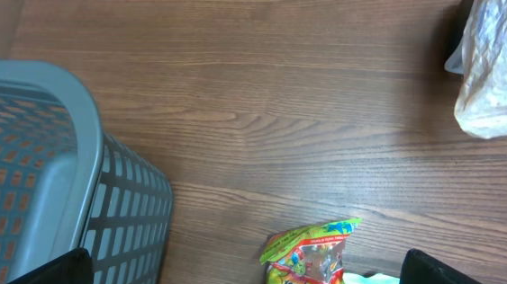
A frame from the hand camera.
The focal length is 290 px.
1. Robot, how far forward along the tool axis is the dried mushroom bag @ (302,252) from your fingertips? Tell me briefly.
Looks like 22.2 centimetres.
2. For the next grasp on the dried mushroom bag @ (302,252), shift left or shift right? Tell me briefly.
Should be right.
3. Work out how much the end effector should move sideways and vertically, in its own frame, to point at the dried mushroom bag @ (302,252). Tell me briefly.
You'd move 7.8 centimetres to the right and 20.4 centimetres down.
